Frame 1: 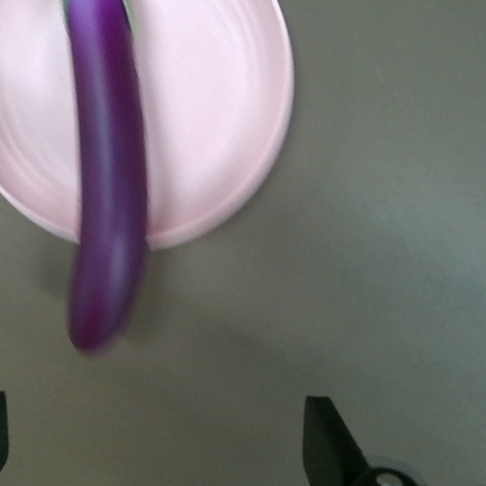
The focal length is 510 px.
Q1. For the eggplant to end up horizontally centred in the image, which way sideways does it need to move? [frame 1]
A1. right

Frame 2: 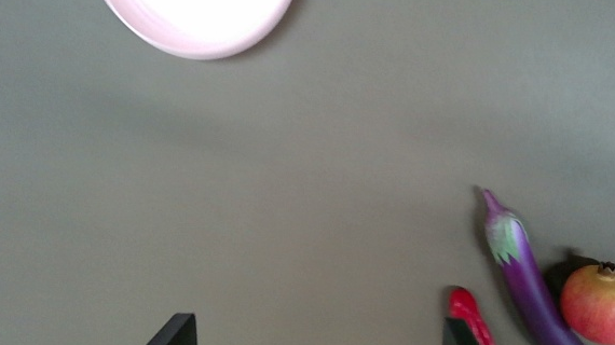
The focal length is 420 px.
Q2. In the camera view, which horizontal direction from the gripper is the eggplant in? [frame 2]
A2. right

